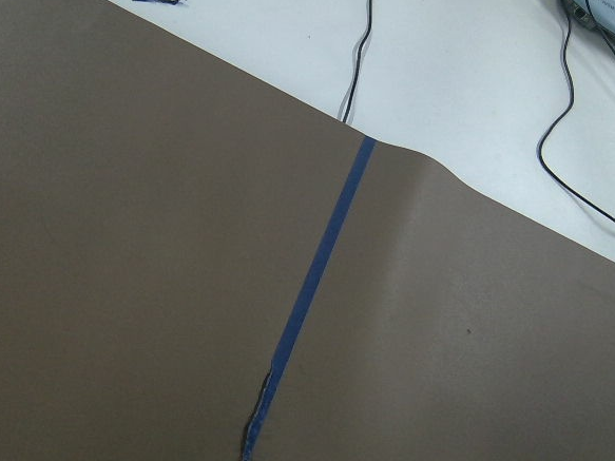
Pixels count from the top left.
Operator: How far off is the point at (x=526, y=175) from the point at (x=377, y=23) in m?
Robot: 0.254 m
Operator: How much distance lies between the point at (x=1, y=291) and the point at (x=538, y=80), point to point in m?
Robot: 0.638 m
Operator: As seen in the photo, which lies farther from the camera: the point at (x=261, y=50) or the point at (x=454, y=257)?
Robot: The point at (x=261, y=50)
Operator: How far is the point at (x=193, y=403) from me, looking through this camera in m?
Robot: 0.295 m
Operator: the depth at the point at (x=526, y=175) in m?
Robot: 0.576 m
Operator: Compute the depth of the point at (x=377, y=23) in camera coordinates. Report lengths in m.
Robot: 0.600 m
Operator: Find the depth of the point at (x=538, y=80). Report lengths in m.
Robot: 0.640 m
